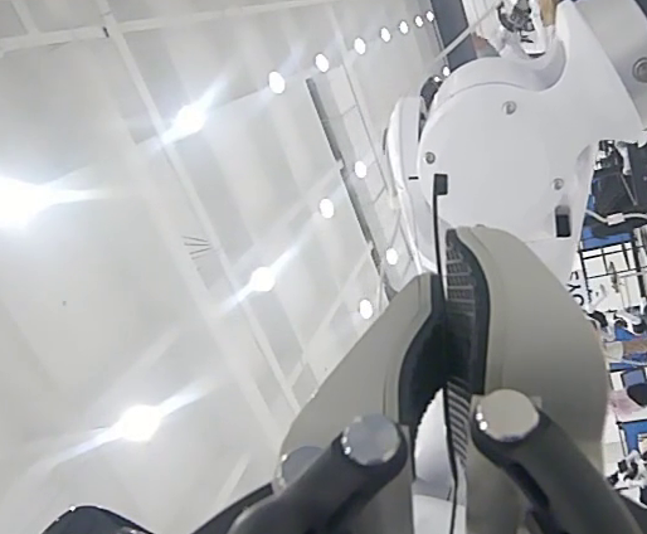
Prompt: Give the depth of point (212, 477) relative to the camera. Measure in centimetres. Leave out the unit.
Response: 472.7

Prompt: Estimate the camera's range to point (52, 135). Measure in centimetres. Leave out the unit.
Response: 427.3

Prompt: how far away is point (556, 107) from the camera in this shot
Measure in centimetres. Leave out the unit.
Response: 27.6

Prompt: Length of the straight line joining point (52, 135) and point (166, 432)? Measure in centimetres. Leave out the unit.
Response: 218.7

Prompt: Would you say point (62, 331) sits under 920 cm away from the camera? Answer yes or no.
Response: yes

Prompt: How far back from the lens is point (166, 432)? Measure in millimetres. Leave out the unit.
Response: 4546

